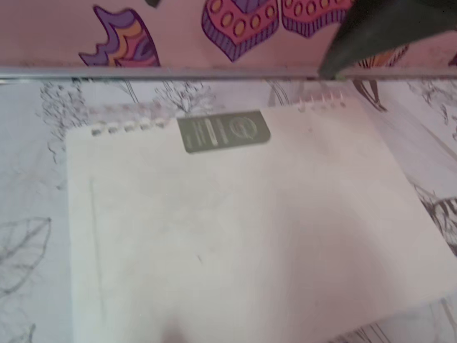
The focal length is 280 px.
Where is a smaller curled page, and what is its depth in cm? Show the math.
Position in the image: (256, 236)
Endpoints: (71, 274), (440, 235)
Size in pixels = √((440 - 71)² + (274 - 235)²) = 371 px
True size ≈ 21.7 cm
Depth = focal length × true size / size in pixels = 280 × 21.7 / 371 = 16.4 cm
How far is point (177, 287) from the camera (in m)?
0.14
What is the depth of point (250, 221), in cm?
16.0
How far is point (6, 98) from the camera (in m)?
0.18
